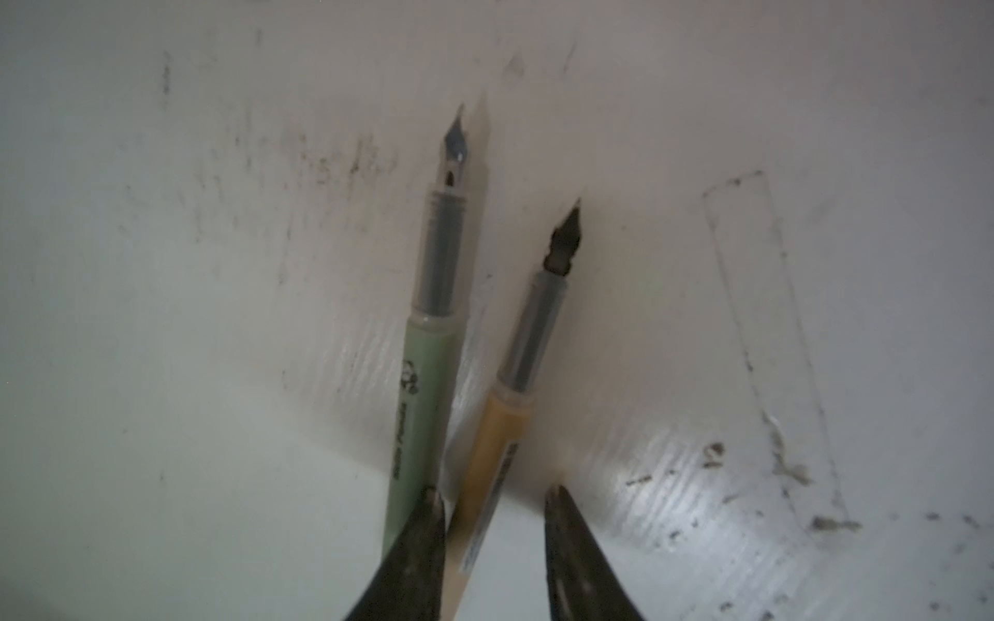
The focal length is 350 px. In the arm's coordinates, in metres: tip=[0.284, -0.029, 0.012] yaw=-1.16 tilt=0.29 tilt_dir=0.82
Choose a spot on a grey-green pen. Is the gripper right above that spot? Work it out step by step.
Grey-green pen: pixel (431, 344)
Spot straight below the gripper: (495, 505)
Offset right in the picture: about -0.015 m
Offset up in the picture: about 0.044 m
Picture right, in the arm's axes = (cos(yaw), sin(yaw)) = (cos(-1.16), sin(-1.16)) = (0.399, -0.917)
Picture up, in the arm's axes = (-sin(yaw), cos(yaw)) = (0.917, 0.399)
Move = offset right * picture right + offset up * picture up = -0.015 * (0.399, -0.917) + 0.044 * (0.917, 0.399) = (0.034, 0.031) m
New position = tip + move = (0.284, -0.029) + (0.034, 0.031) = (0.318, 0.002) m
Length of the move = sqrt(0.034^2 + 0.031^2) = 0.046 m
Lined up (within 0.02 m)? 0.046 >= 0.02, so no
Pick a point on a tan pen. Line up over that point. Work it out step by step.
Tan pen: pixel (505, 425)
Spot straight below the gripper: (495, 505)
Offset right in the picture: about 0.003 m
Offset up in the picture: about 0.024 m
Picture right, in the arm's axes = (cos(yaw), sin(yaw)) = (cos(-1.16), sin(-1.16)) = (0.399, -0.917)
Picture up, in the arm's axes = (-sin(yaw), cos(yaw)) = (0.917, 0.399)
Move = offset right * picture right + offset up * picture up = 0.003 * (0.399, -0.917) + 0.024 * (0.917, 0.399) = (0.023, 0.007) m
New position = tip + move = (0.284, -0.029) + (0.023, 0.007) = (0.307, -0.022) m
Length of the move = sqrt(0.023^2 + 0.007^2) = 0.024 m
Lined up before moving (within 0.02 m)? 0.024 >= 0.02, so no
